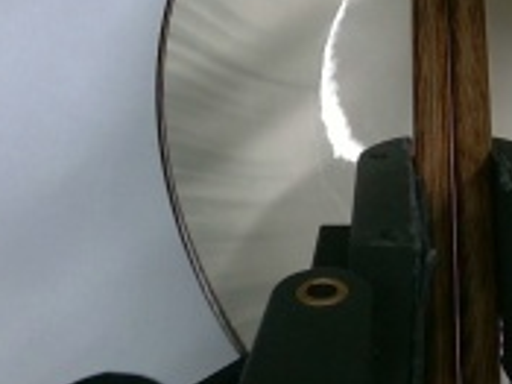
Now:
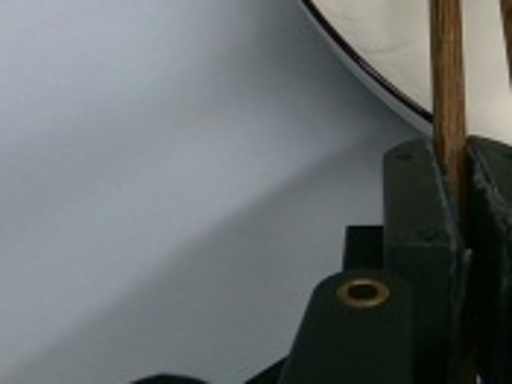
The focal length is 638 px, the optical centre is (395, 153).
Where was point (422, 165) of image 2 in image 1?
on the gripper
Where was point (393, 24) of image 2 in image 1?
hidden
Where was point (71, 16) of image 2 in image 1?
[22, 268]
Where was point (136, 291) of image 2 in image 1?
out of view
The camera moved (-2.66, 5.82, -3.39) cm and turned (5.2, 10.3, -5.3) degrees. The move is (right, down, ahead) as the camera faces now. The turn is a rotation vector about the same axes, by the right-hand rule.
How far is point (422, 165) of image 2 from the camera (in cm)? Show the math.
Same point in image 1: it moves with the camera, so can't triangulate
Estimated depth ≈ 9.4 cm
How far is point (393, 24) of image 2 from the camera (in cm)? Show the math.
Same point in image 1: hidden, so can't triangulate
Estimated depth ≈ 15.4 cm
